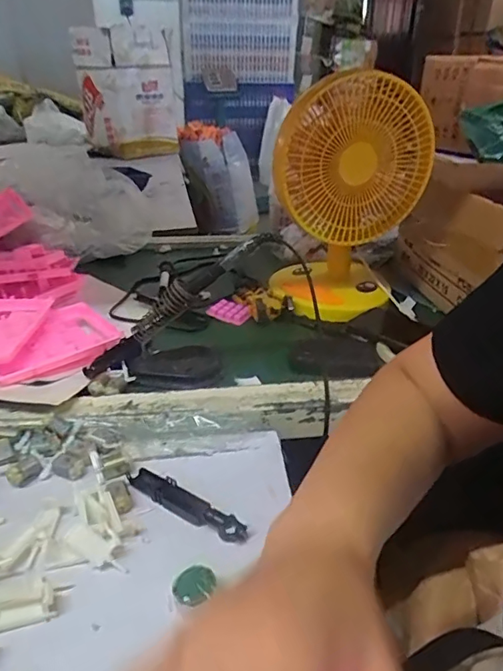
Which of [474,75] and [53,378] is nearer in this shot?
[53,378]

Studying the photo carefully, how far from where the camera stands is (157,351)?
64.6 centimetres

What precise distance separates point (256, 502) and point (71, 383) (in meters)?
0.267

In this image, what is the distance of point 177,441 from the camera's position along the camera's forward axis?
514mm

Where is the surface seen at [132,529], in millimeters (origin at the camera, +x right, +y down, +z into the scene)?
(-100, 163, 427)

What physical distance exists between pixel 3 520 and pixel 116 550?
0.363ft

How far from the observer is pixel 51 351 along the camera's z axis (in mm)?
623

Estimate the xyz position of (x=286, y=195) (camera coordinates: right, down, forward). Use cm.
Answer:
(4.5, -17.9, 65.4)

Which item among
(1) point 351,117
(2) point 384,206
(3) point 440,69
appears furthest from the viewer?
(3) point 440,69

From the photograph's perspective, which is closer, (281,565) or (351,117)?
(281,565)

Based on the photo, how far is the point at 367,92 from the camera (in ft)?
2.075

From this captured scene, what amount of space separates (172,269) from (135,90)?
1127 millimetres

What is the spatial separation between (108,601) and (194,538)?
7.8 cm

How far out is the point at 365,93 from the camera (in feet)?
2.074

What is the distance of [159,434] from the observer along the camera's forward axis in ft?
1.714

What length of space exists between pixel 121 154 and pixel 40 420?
1.519 meters

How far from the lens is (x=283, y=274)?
2.797 feet

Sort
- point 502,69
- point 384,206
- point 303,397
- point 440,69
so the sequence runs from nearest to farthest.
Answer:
point 303,397 → point 384,206 → point 502,69 → point 440,69

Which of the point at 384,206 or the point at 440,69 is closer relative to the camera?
the point at 384,206

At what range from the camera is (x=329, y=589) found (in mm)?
204

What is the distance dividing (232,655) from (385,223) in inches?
25.27

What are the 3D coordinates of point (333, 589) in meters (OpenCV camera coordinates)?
(0.033, 0.102, 0.205)

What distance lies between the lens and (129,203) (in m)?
1.118
